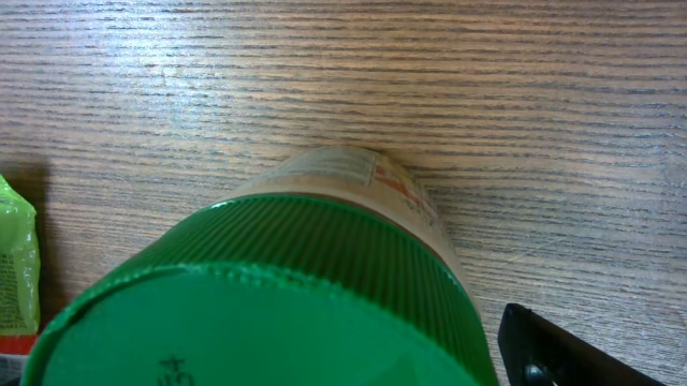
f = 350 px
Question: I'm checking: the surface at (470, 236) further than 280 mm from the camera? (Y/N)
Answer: N

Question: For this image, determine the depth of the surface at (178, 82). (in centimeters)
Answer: 12 cm

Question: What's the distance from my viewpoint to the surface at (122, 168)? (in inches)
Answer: 5 in

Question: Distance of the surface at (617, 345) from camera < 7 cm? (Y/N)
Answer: N

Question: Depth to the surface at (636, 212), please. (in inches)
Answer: 4 in

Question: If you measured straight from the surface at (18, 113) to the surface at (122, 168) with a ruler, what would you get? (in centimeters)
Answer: 4 cm

